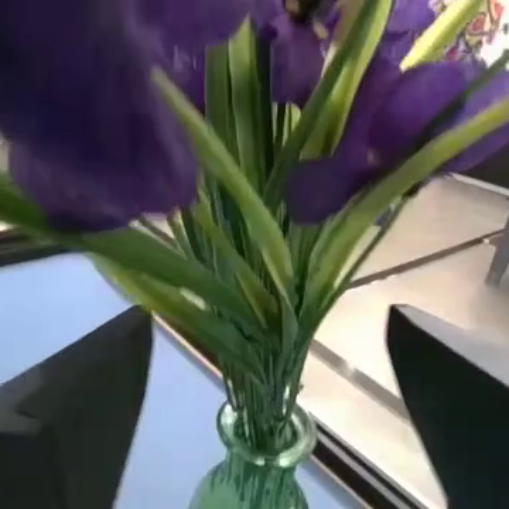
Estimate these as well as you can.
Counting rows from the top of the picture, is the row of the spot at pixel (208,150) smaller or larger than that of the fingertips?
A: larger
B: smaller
B
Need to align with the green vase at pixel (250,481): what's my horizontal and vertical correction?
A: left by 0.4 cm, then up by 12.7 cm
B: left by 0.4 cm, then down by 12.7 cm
B
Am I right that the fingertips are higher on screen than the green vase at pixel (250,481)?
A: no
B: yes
B
